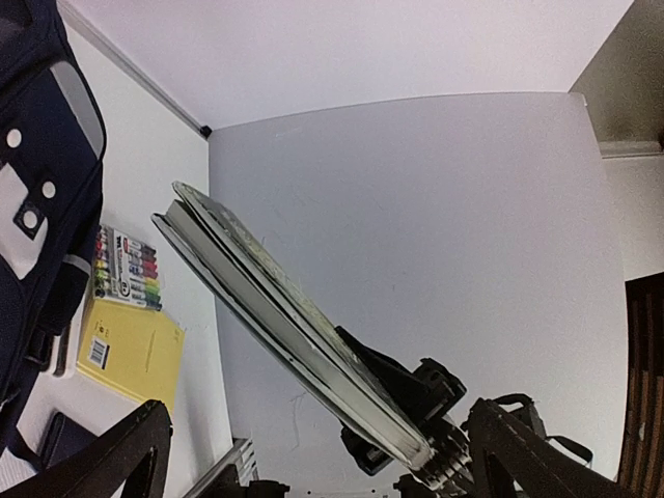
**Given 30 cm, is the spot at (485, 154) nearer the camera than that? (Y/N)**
N.

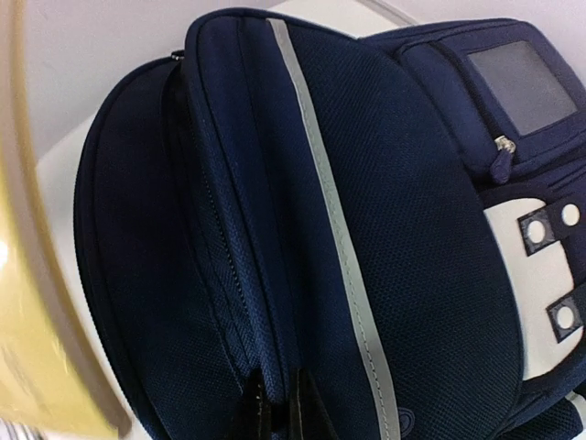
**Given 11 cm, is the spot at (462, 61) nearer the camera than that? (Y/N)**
N.

